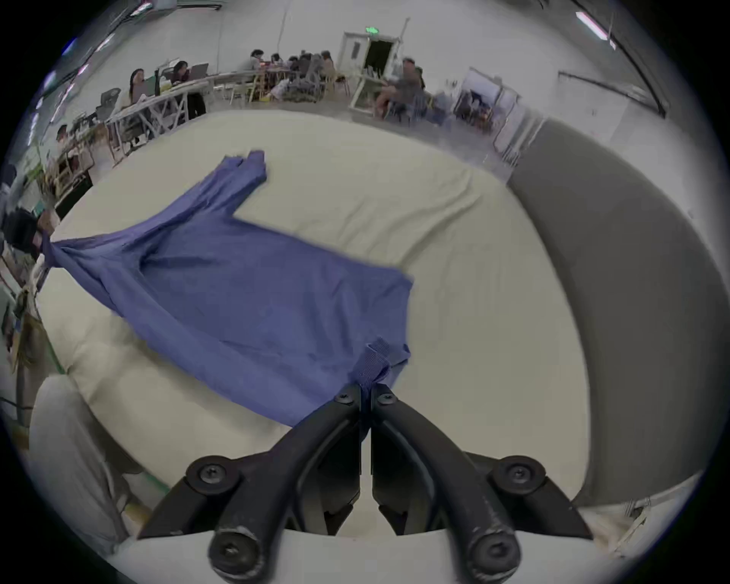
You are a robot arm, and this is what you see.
### Which is further off, point (479,130) or point (422,237)?
[1] point (479,130)
[2] point (422,237)
1

### Which is further off, point (189,274) or point (350,156)?
[1] point (350,156)
[2] point (189,274)
1

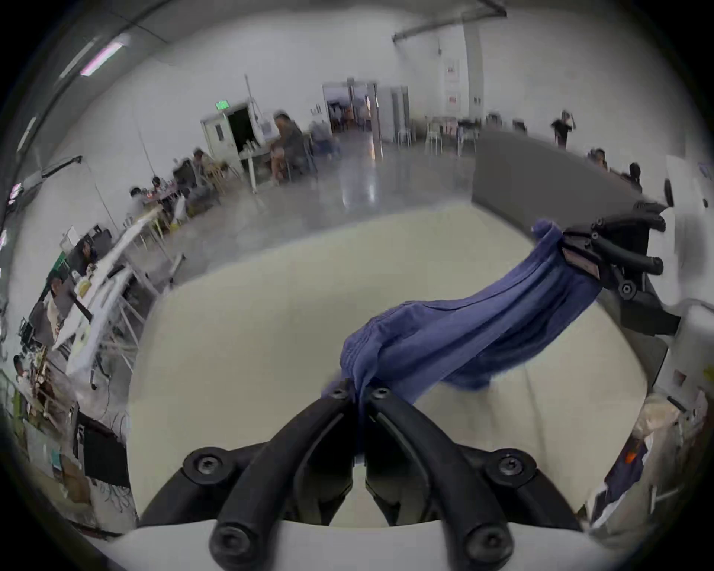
### Which is further off, point (297,235) or point (250,128)?
[1] point (297,235)
[2] point (250,128)
2

### Which is further off, point (182,263) or point (196,139)?
[1] point (196,139)
[2] point (182,263)
1

